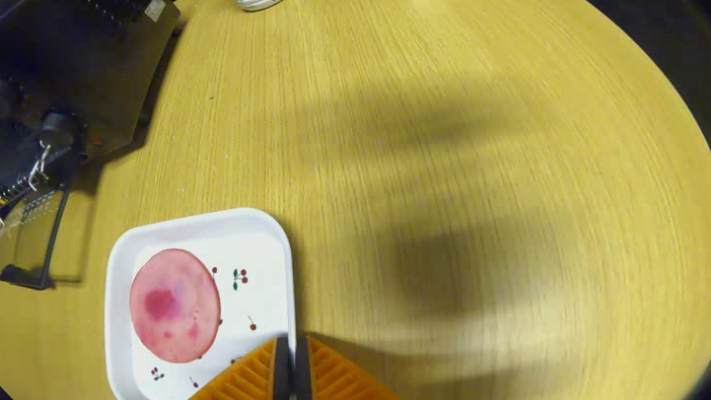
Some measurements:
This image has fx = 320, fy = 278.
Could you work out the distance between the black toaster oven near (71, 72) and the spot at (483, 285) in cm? 31.6 cm
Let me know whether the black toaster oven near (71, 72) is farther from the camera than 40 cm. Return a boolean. false
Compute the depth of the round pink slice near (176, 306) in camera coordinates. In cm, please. 16.8 cm
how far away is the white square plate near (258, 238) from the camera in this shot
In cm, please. 17.8 cm
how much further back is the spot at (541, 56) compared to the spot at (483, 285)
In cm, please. 3.5 cm
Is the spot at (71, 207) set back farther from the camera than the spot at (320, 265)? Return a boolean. true
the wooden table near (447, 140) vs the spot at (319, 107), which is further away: the spot at (319, 107)
